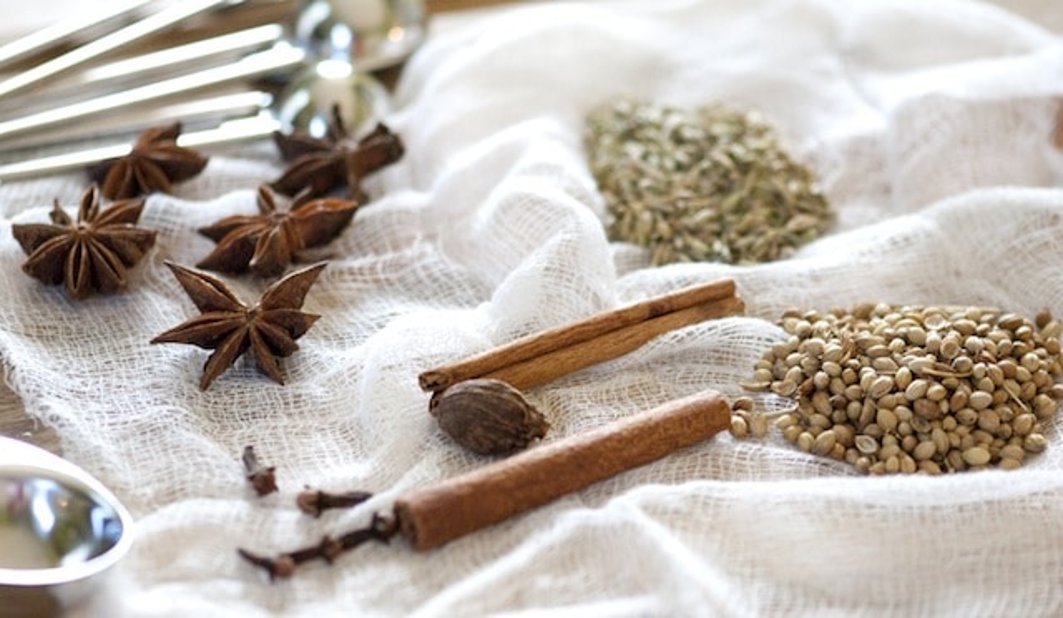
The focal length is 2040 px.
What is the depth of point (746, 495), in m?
0.43
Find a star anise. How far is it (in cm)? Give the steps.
Location: (243, 321)
Edge pixels: (151, 339), (319, 316)
Size in pixels = √((319 - 151)² + (339 - 316)²) = 170 px
Physical size ≈ 3.9 cm
Distance = focal length × physical size / size in pixels = 2040 × 3.9 / 170 = 46.8 cm
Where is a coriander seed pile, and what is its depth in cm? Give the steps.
Location: (916, 384)
Edge pixels: (746, 384), (1062, 387)
Size in pixels = √((1062 - 746)² + (387 - 384)²) = 316 px
Physical size ≈ 7.2 cm
Distance = focal length × physical size / size in pixels = 2040 × 7.2 / 316 = 46.5 cm
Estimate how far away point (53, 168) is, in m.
0.54
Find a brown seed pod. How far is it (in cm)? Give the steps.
Location: (487, 416)
Edge pixels: (431, 402), (545, 431)
Size in pixels = √((545 - 431)² + (431 - 402)²) = 118 px
Physical size ≈ 2.6 cm
Distance = focal length × physical size / size in pixels = 2040 × 2.6 / 118 = 44.9 cm
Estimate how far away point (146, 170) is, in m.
0.53
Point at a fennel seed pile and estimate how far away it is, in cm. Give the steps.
Location: (701, 183)
Edge pixels: (585, 143), (827, 226)
Size in pixels = √((827 - 585)² + (226 - 143)²) = 256 px
Physical size ≈ 6.9 cm
Distance = focal length × physical size / size in pixels = 2040 × 6.9 / 256 = 55.0 cm
